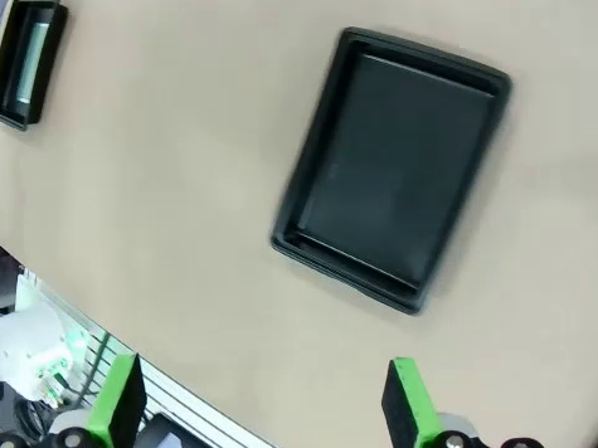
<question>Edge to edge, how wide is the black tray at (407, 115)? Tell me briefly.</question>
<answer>Just about 13.0 cm.</answer>
